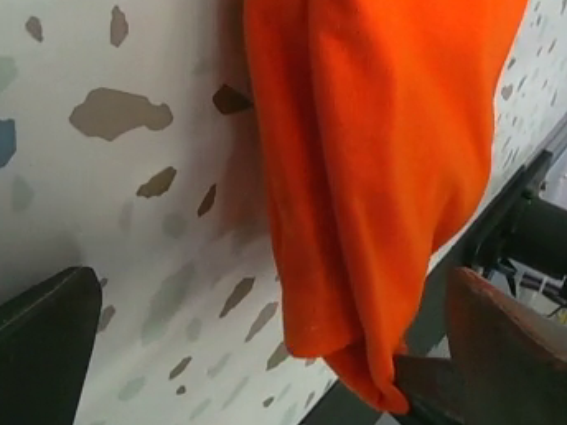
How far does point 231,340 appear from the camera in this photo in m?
0.244

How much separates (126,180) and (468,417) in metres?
0.094

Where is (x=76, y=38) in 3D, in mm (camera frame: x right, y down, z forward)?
(-41, -35, 126)

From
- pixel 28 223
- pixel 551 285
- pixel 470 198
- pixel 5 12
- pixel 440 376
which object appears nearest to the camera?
pixel 5 12

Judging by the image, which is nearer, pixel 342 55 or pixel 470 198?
pixel 342 55

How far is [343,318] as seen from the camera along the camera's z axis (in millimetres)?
182

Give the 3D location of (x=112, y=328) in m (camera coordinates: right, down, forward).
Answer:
(-0.047, 0.032, 0.180)

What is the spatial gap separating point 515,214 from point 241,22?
0.460m

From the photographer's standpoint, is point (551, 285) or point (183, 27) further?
point (551, 285)

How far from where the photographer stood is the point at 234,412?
27.8cm

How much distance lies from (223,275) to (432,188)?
0.075m

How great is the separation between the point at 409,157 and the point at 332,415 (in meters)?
0.261

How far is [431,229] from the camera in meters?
0.203

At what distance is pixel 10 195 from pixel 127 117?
0.103ft

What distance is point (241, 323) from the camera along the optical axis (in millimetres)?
245

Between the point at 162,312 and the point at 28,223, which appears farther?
the point at 162,312

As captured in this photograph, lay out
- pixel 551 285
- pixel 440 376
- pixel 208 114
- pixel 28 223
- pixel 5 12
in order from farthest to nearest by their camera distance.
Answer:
pixel 551 285 > pixel 440 376 > pixel 208 114 > pixel 28 223 > pixel 5 12

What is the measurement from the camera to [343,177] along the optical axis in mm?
159

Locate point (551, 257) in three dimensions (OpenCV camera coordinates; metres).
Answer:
(0.233, 0.039, 0.552)

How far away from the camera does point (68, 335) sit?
0.131m

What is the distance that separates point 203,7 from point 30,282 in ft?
0.246

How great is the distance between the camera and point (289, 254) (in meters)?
0.175

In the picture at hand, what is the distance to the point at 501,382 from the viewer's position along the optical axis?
10.8cm
